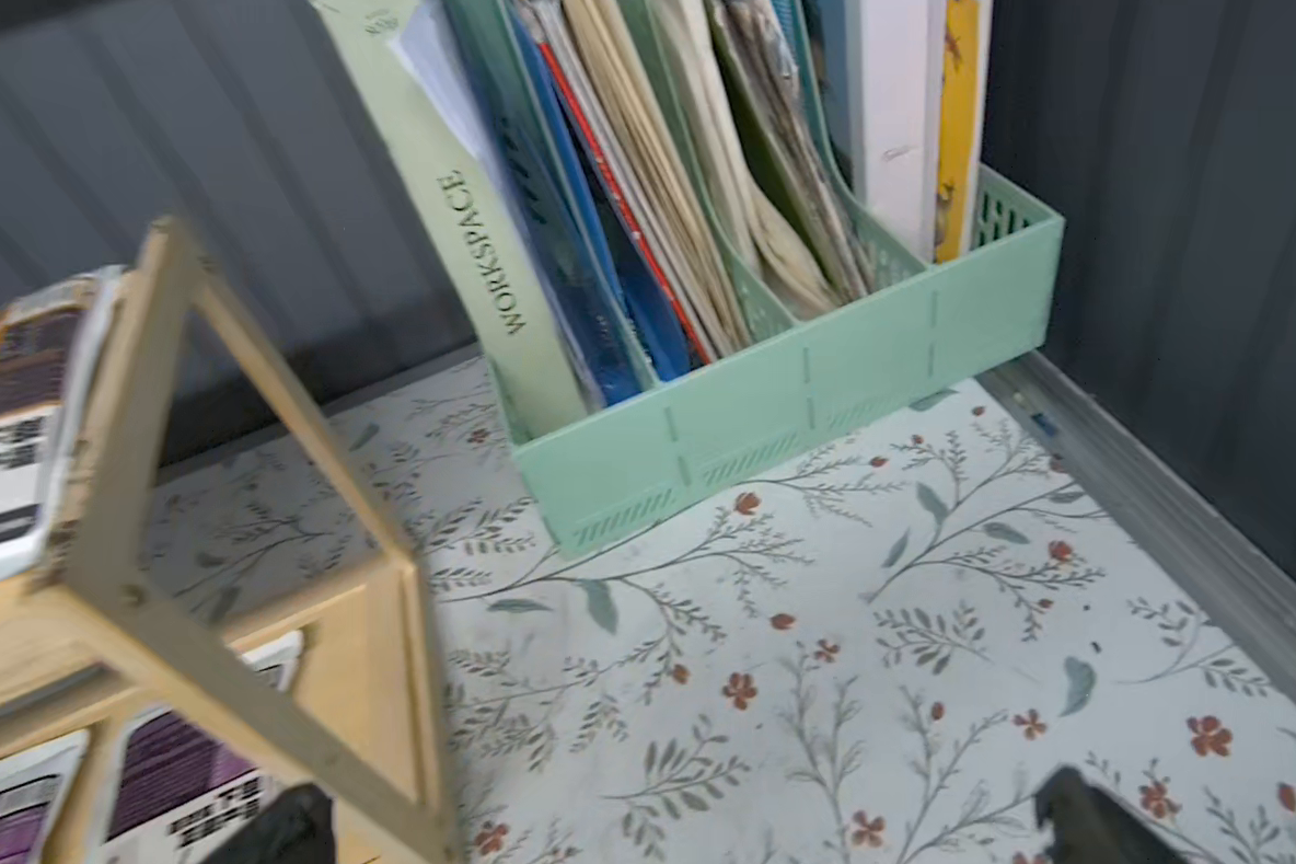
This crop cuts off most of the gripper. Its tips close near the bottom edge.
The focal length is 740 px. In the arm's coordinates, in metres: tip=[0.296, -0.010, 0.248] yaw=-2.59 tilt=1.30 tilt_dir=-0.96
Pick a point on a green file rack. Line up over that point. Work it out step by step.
Green file rack: pixel (819, 406)
Spot straight below the gripper: below the image
Gap right in the image ~ 0.028 m
Gap up in the image ~ 0.290 m
Image right, in the arm's axes = (cos(yaw), sin(yaw)) = (cos(-2.59), sin(-2.59)) = (-0.852, -0.524)
Image up, in the arm's axes = (-sin(yaw), cos(yaw)) = (0.524, -0.852)
Move = gap right * image right + gap up * image up = 0.028 * (-0.852, -0.524) + 0.290 * (0.524, -0.852) = (0.128, -0.262) m
Goal = tip + move = (0.296, -0.010) + (0.128, -0.262) = (0.424, -0.272) m
Length of the move = sqrt(0.128**2 + (-0.262)**2) = 0.292 m
Lined up before the move (within 0.02 m)? 0.292 >= 0.02, so no
